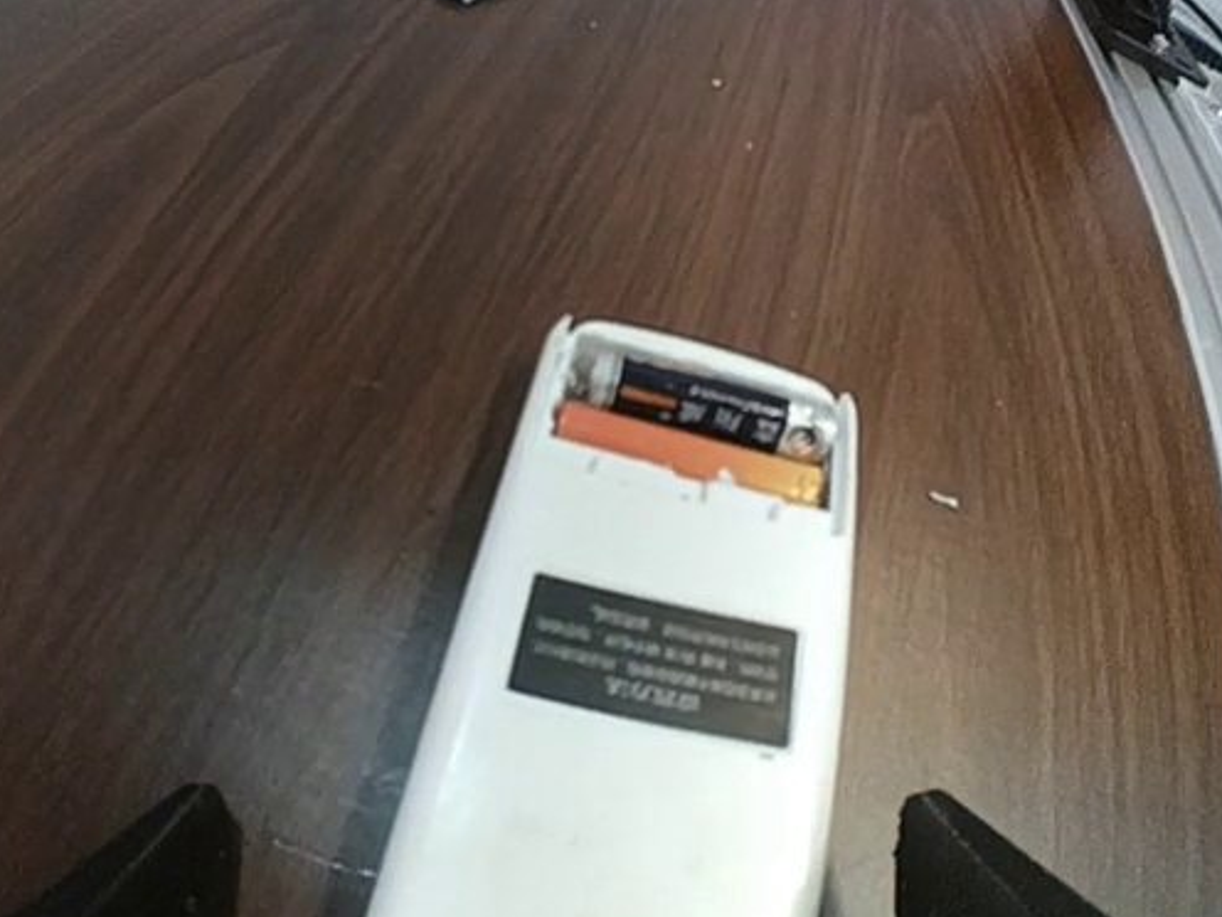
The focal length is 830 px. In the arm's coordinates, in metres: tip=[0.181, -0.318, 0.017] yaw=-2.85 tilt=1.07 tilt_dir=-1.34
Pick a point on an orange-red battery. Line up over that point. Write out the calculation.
Orange-red battery: pixel (695, 454)
Going straight down, the gripper lands at: (564, 846)
Gap right in the image ≈ 0.019 m
Gap up in the image ≈ 0.056 m
Image right, in the arm's axes = (cos(yaw), sin(yaw)) = (cos(-2.85), sin(-2.85)) = (-0.958, -0.287)
Image up, in the arm's axes = (-sin(yaw), cos(yaw)) = (0.287, -0.958)
Move = gap right · image right + gap up · image up = 0.019 · (-0.958, -0.287) + 0.056 · (0.287, -0.958) = (-0.002, -0.059) m
New position = tip + move = (0.181, -0.318) + (-0.002, -0.059) = (0.179, -0.377) m
Distance to move = √((-0.002)² + (-0.059)²) = 0.059 m
Lined up already (within 0.02 m)? 0.059 ≥ 0.02, so no
